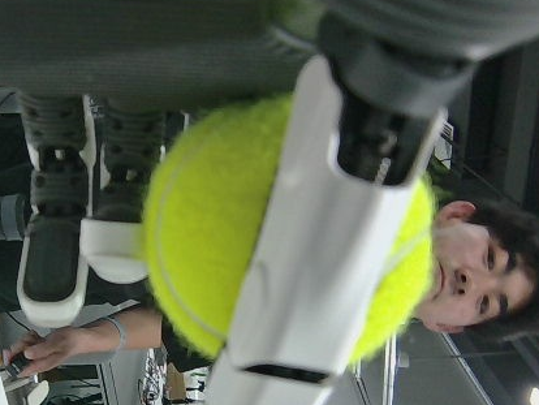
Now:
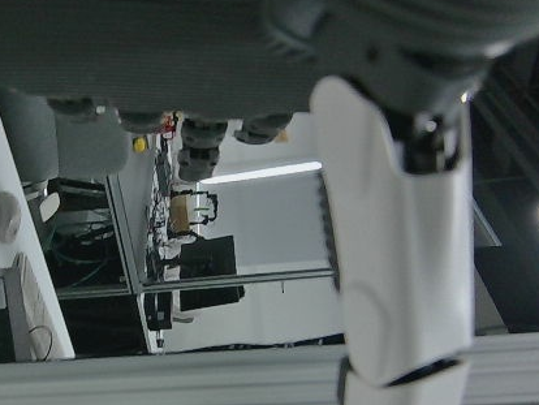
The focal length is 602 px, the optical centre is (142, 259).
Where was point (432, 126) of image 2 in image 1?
on the gripper
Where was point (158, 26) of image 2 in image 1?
on the gripper
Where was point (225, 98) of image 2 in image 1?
on the gripper
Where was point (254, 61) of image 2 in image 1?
on the gripper
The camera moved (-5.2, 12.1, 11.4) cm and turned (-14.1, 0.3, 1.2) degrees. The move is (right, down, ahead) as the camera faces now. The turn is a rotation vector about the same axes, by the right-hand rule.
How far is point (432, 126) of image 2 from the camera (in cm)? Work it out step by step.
In image 1: it moves with the camera, so can't triangulate
Estimated depth ≈ 9.1 cm
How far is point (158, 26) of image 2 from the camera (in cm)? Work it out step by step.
In image 1: it moves with the camera, so can't triangulate
Estimated depth ≈ 8.1 cm
